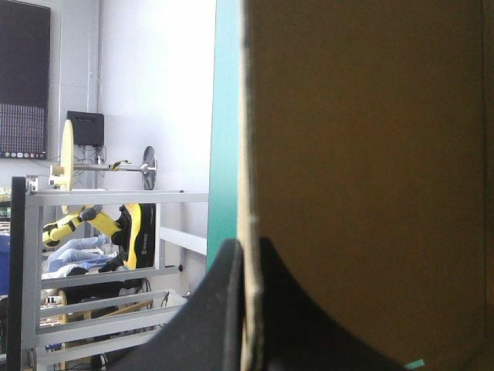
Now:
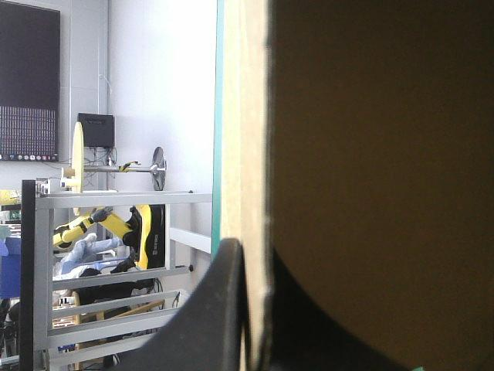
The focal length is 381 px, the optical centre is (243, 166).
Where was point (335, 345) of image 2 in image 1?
on the gripper
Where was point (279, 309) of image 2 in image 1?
on the gripper
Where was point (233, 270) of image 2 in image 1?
on the gripper
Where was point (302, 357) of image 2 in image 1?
on the gripper
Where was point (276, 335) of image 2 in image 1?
on the gripper
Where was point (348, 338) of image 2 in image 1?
on the gripper
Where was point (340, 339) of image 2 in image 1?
on the gripper
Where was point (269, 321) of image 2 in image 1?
on the gripper
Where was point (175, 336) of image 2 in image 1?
on the gripper
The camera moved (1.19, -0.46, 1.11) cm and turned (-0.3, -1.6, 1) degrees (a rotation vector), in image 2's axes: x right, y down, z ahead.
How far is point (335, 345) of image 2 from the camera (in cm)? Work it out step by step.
Same point in image 1: it moves with the camera, so can't triangulate
Depth by eye: about 6.4 cm
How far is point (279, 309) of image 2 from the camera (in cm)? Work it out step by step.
Same point in image 1: it moves with the camera, so can't triangulate
Depth by eye: about 7.7 cm
